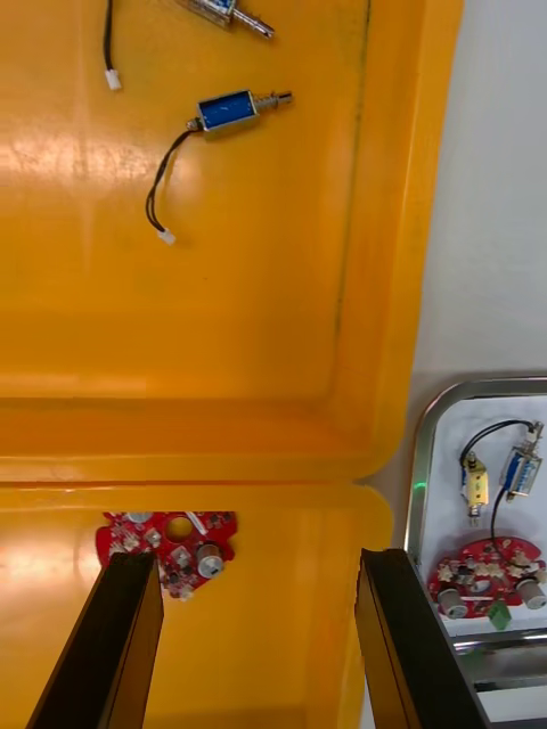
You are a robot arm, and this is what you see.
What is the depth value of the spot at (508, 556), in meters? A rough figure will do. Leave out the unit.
0.33
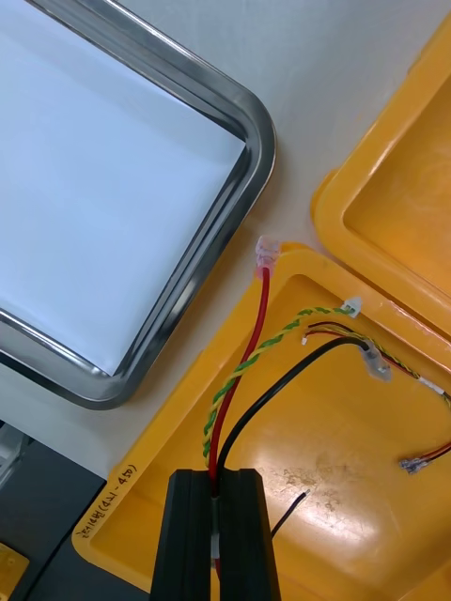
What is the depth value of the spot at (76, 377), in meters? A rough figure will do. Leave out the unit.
0.30
